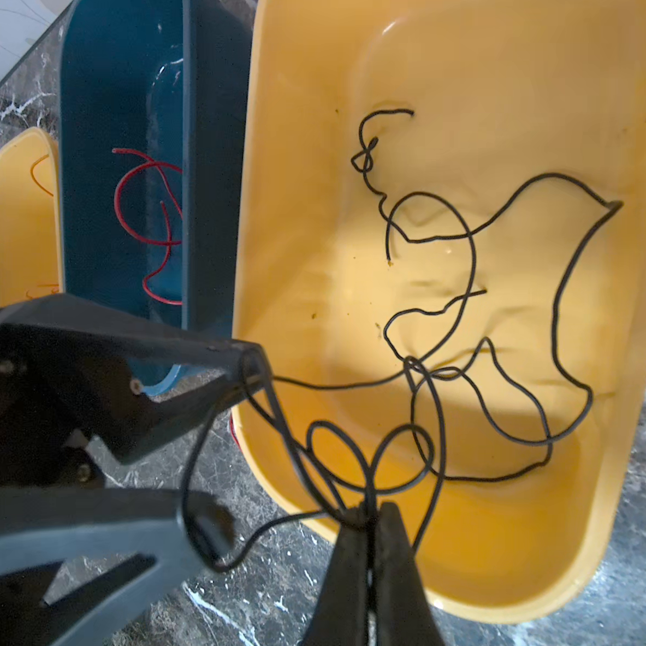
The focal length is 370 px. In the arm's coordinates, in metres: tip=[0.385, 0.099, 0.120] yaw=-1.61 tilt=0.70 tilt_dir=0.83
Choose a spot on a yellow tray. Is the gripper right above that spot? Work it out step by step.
Yellow tray: at (542, 80)
Where the gripper would land: (481, 417)
Gap right in the picture: about 0.026 m
Gap up in the picture: about 0.142 m
Picture right, in the arm's axes = (cos(yaw), sin(yaw)) = (cos(-1.61), sin(-1.61)) = (-0.039, -0.999)
Picture up, in the arm's axes = (-sin(yaw), cos(yaw)) = (0.999, -0.039)
Move = gap right * picture right + gap up * picture up = 0.026 * (-0.039, -0.999) + 0.142 * (0.999, -0.039) = (0.141, -0.032) m
Goal = tip + move = (0.385, 0.099) + (0.141, -0.032) = (0.526, 0.067) m
Distance to move = sqrt(0.141^2 + (-0.032)^2) = 0.145 m
Lined up (within 0.02 m)? 0.145 >= 0.02, so no
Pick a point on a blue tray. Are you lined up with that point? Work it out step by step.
Blue tray: at (152, 71)
Where the gripper would land: (481, 417)
Gap right in the picture: about -0.264 m
Gap up in the picture: about 0.229 m
Picture right, in the arm's axes = (cos(yaw), sin(yaw)) = (cos(-1.61), sin(-1.61)) = (-0.039, -0.999)
Picture up, in the arm's axes = (-sin(yaw), cos(yaw)) = (0.999, -0.039)
Move = gap right * picture right + gap up * picture up = -0.264 * (-0.039, -0.999) + 0.229 * (0.999, -0.039) = (0.239, 0.255) m
Goal = tip + move = (0.385, 0.099) + (0.239, 0.255) = (0.624, 0.354) m
Distance to move = sqrt(0.239^2 + 0.255^2) = 0.349 m
Lined up (within 0.02 m)? 0.349 >= 0.02, so no
